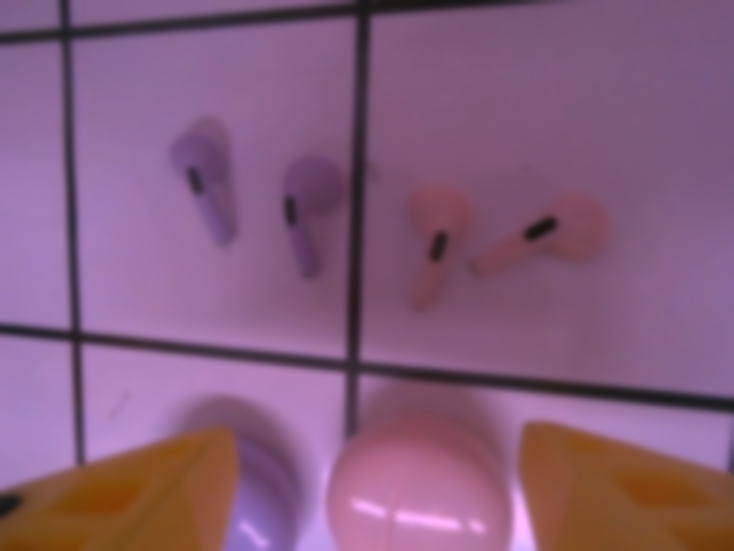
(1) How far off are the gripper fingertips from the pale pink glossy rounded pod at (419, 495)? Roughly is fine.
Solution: 3 centimeters
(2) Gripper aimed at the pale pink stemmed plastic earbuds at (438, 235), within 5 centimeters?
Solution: yep
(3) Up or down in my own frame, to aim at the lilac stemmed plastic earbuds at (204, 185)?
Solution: up
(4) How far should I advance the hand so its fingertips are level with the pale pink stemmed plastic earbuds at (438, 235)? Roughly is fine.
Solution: 4 centimeters
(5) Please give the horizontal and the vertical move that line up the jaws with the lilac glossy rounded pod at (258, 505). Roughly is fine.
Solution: 3 centimeters left; 4 centimeters down
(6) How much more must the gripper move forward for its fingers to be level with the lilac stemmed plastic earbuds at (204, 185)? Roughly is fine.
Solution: 6 centimeters
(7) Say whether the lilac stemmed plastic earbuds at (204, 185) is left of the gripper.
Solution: yep
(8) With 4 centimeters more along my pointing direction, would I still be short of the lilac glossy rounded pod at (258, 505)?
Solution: nope
